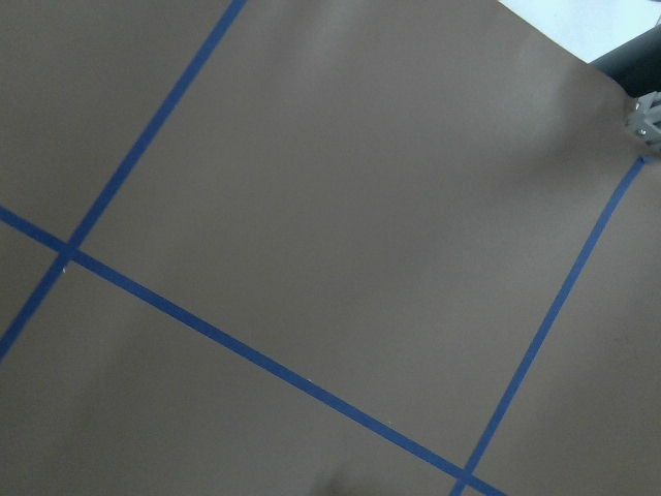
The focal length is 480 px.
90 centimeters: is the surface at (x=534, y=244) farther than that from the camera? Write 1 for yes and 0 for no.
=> 0
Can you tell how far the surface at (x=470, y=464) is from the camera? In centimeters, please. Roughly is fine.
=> That's 44 centimeters.
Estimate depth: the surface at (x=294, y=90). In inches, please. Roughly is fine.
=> 16 inches.
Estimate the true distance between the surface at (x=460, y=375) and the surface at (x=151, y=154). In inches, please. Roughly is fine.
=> Just about 13 inches.
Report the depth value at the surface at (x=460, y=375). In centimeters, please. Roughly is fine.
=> 44 centimeters.
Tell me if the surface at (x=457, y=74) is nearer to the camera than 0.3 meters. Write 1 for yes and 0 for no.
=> 0
